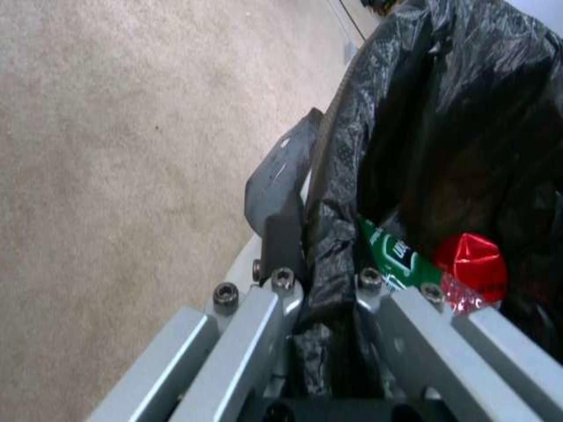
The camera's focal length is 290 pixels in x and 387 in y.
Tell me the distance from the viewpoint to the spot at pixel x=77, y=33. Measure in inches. Approximately 20.9in.
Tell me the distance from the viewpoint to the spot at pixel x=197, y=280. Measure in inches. Approximately 20.5in.
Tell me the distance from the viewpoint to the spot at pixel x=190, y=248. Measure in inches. Approximately 21.1in.
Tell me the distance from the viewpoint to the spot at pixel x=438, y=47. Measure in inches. Approximately 6.0in.
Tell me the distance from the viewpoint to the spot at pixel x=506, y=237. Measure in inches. Approximately 8.2in.
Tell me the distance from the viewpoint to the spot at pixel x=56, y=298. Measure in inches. Approximately 14.6in.
